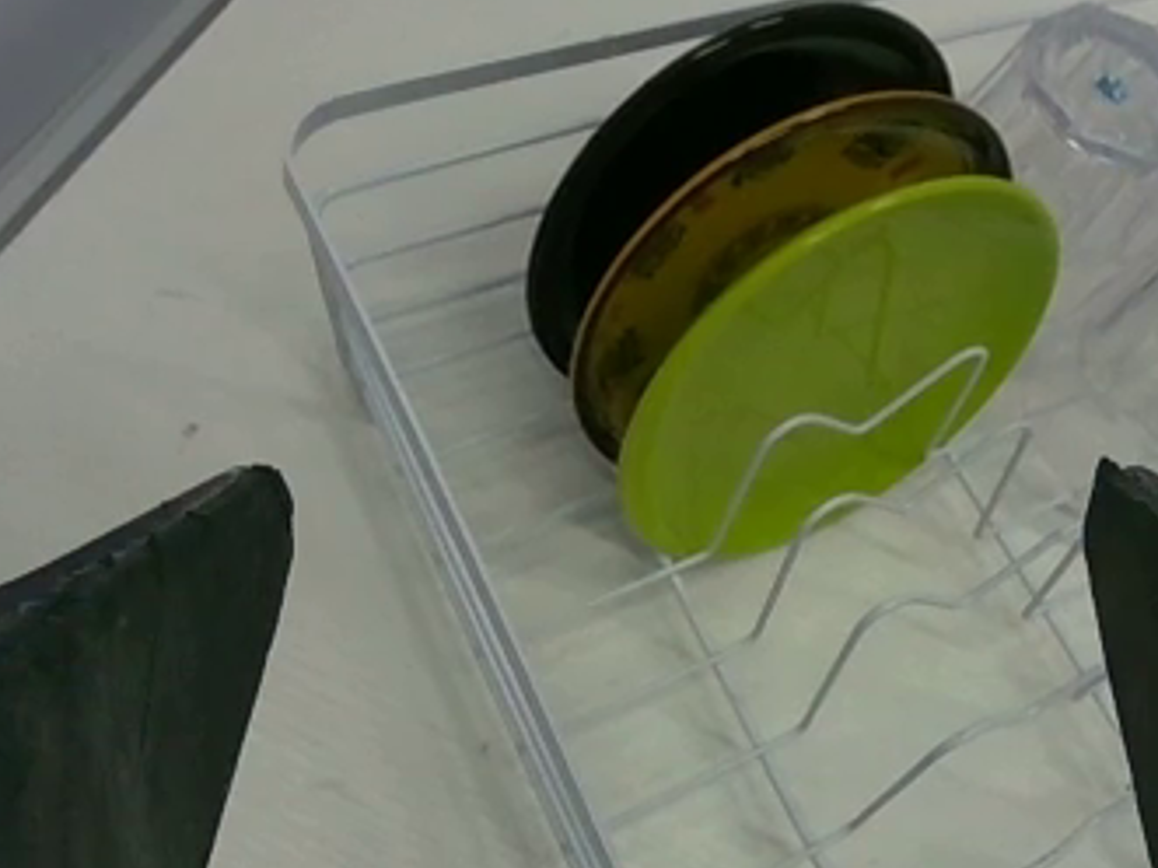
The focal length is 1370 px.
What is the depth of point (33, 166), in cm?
46.4
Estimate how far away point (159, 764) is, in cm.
11.5
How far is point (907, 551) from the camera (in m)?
0.46
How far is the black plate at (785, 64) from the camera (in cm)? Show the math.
Physical size ~ 12.8 cm
Edges: (527, 281), (894, 18)
Size in pixels = sqrt((894 - 527)**2 + (281 - 18)**2) = 452 px
Distance from the camera = focal length * physical size / size in pixels = 1370 * 12.8 / 452 = 38.8 cm
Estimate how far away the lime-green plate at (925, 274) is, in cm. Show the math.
Physical size ~ 14.6 cm
Edges: (634, 528), (1038, 204)
Size in pixels = sqrt((1038 - 634)**2 + (528 - 204)**2) = 518 px
Distance from the camera = focal length * physical size / size in pixels = 1370 * 14.6 / 518 = 38.6 cm
